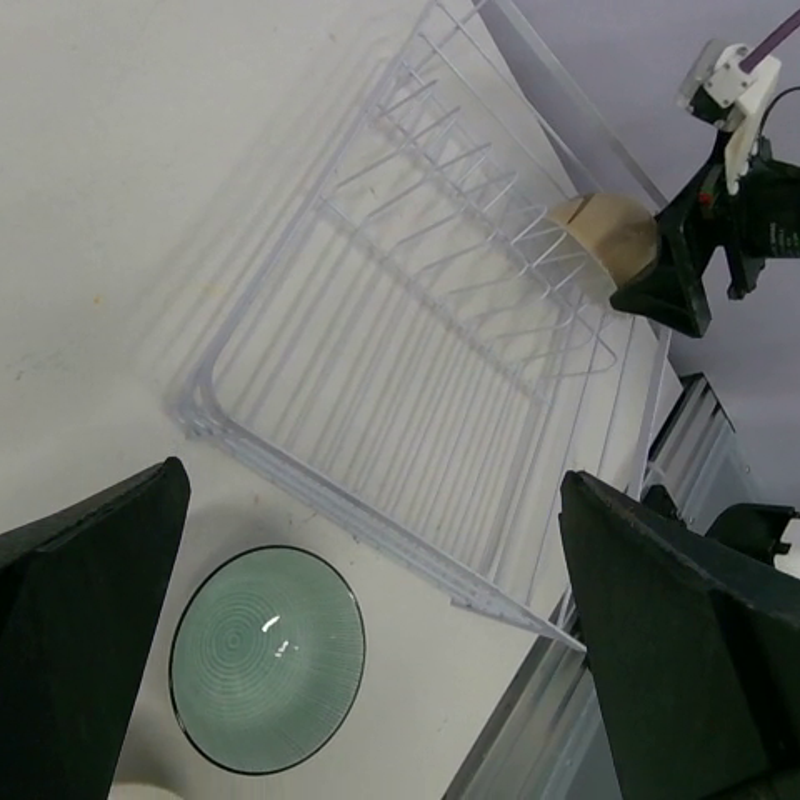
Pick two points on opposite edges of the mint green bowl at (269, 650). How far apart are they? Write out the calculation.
Physical size ≈ 10.7 cm
Edge pixels: (170, 660), (364, 660)
Size in pixels = 364 - 170 = 194 px
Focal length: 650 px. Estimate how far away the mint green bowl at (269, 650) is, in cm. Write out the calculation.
Distance from the camera = focal length · physical size / size in pixels = 650 · 10.7 / 194 = 35.9 cm
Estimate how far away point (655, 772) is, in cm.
9.4
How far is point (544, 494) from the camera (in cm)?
57.4
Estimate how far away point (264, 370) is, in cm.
42.8
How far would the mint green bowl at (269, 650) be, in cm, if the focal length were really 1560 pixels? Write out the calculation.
Distance from the camera = focal length · physical size / size in pixels = 1560 · 10.7 / 194 = 86.0 cm
